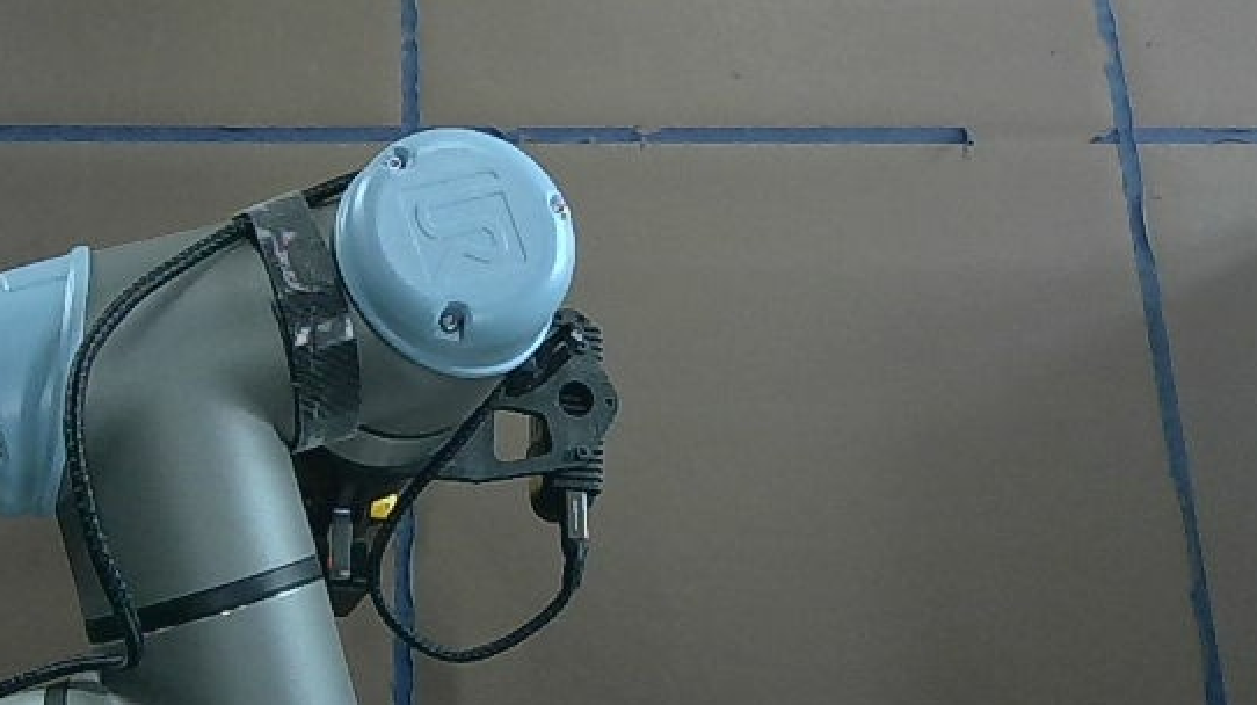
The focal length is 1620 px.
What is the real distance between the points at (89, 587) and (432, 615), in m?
0.33
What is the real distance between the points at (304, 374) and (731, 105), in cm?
47.6
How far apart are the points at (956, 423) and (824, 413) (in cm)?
6.8
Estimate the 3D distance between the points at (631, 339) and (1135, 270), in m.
0.27
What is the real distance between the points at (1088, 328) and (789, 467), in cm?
18.2
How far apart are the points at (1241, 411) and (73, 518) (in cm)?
63.9
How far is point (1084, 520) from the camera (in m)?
0.82
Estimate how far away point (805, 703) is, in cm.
79.1
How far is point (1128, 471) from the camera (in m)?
0.83
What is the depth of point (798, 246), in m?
0.88
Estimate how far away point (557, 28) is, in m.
0.93
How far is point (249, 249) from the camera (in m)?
0.50
